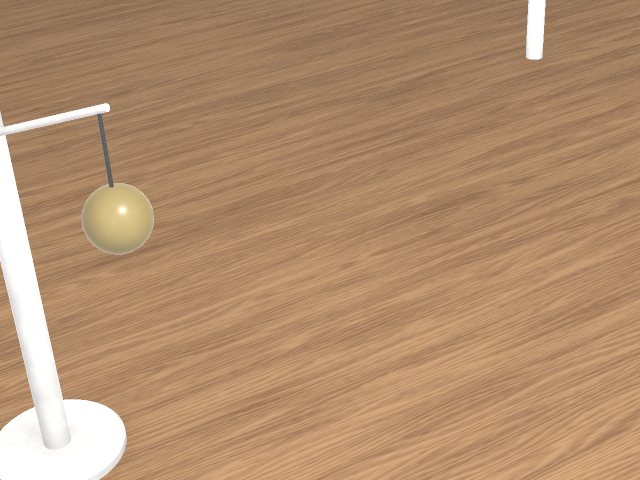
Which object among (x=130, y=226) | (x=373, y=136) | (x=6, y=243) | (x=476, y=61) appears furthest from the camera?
(x=476, y=61)

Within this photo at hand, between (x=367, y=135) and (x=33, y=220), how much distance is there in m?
0.50

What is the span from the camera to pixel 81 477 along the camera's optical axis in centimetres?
101.1

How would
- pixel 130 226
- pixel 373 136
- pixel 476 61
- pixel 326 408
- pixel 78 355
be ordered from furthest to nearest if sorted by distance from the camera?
1. pixel 476 61
2. pixel 373 136
3. pixel 78 355
4. pixel 326 408
5. pixel 130 226

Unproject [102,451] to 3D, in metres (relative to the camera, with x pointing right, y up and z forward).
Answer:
(-0.206, -0.200, 1.040)

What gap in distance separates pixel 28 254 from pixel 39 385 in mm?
135

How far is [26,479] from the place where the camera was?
1.01 m

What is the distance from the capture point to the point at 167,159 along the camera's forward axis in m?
1.60

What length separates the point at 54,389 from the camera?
1.01 metres

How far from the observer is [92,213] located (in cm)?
84.8

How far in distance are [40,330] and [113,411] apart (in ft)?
0.49

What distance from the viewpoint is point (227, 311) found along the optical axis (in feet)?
4.12

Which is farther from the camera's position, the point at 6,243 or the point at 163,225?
the point at 163,225

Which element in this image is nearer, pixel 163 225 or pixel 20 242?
pixel 20 242

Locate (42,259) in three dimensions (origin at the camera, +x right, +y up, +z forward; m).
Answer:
(-0.347, -0.024, 1.374)

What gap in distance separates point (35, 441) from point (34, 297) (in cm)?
17.3

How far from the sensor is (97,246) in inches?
33.91

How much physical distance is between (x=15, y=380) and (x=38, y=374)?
180 mm

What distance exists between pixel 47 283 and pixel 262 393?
35.3 centimetres

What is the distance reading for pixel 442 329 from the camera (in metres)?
1.20

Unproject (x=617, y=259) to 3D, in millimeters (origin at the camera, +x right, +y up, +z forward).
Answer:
(354, -23, 1307)

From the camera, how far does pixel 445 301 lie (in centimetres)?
125.0
